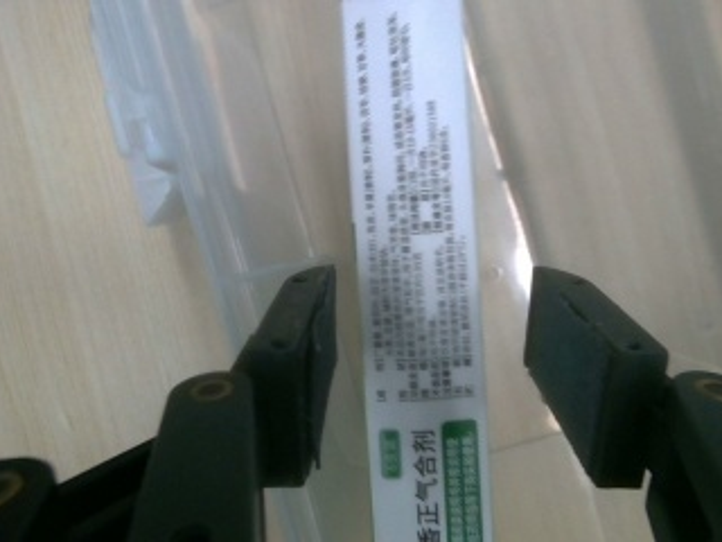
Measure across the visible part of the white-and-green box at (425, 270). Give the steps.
Actual size ≈ 2.6 cm
Opposite edges: (359, 274), (476, 267)
Size in pixels = √((476 - 359)² + (274 - 267)²) = 117 px
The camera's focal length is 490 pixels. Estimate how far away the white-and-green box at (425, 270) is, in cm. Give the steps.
Distance = focal length × actual size / size in pixels = 490 × 2.6 / 117 = 10.9 cm
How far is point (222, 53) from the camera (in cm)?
20.0
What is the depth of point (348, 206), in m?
0.202
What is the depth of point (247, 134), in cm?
20.1
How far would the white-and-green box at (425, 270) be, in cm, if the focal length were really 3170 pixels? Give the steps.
Distance = focal length × actual size / size in pixels = 3170 × 2.6 / 117 = 70.4 cm
